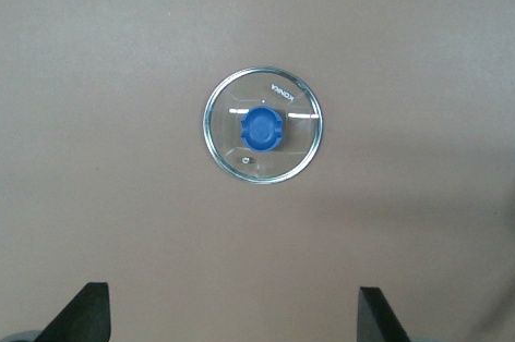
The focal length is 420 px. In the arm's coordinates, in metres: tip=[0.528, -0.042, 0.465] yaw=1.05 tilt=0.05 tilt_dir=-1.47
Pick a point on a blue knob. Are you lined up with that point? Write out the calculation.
Blue knob: pixel (261, 122)
Spot straight below the gripper: (267, 156)
Error right in the picture ≈ -0.005 m
Error up in the picture ≈ 0.053 m
Picture right, in the arm's axes = (cos(yaw), sin(yaw)) = (cos(1.05), sin(1.05)) = (0.498, 0.867)
Picture up, in the arm's axes = (-sin(yaw), cos(yaw)) = (-0.867, 0.498)
Move = error right · picture right + error up · picture up = -0.005 · (0.498, 0.867) + 0.053 · (-0.867, 0.498) = (-0.048, 0.022) m
Goal = tip + move = (0.528, -0.042) + (-0.048, 0.022) = (0.480, -0.020) m
Distance to move = √((-0.048)² + 0.022²) = 0.053 m
Lined up (within 0.02 m)? 0.053 ≥ 0.02, so no
